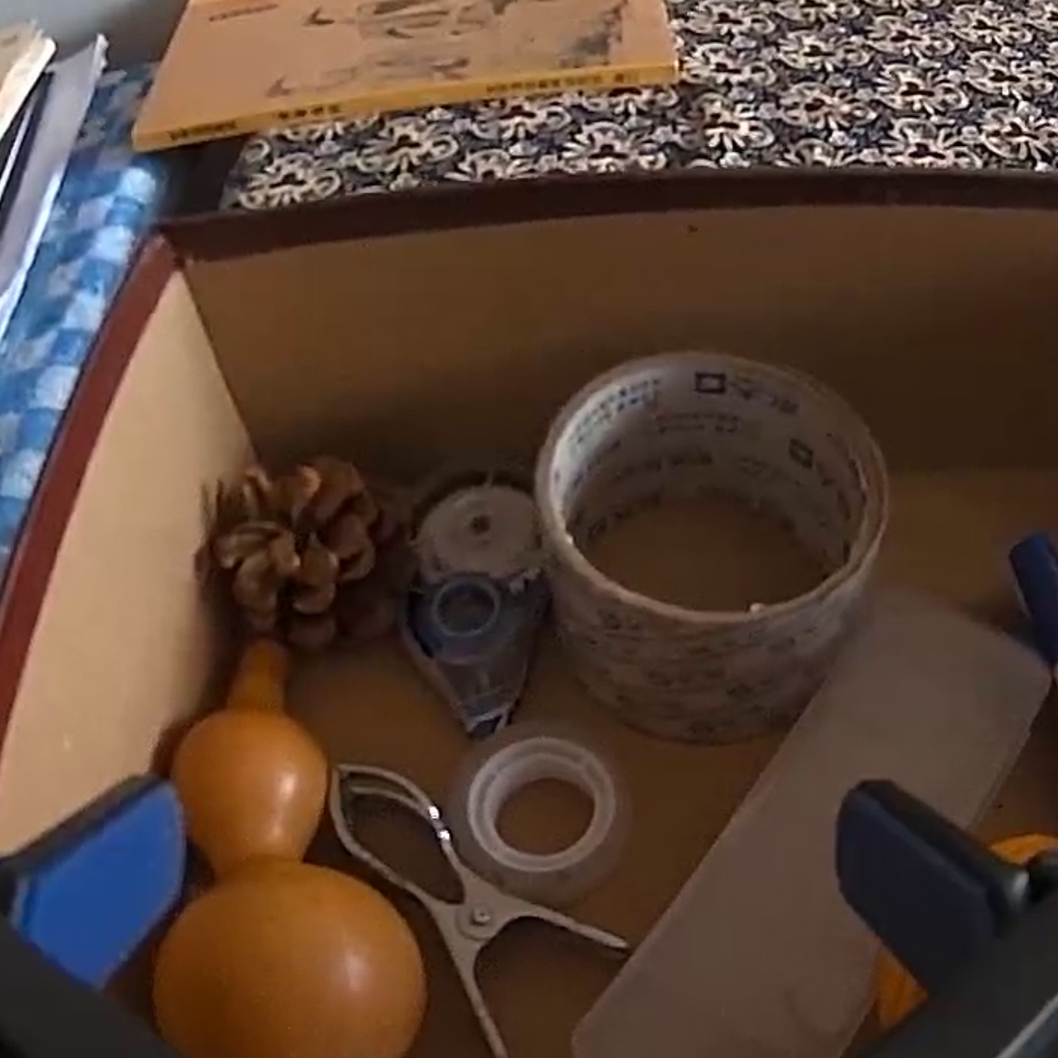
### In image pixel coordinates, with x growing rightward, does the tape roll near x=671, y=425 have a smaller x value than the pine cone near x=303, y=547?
no

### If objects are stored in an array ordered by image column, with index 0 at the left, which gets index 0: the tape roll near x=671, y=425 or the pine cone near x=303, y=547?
the pine cone

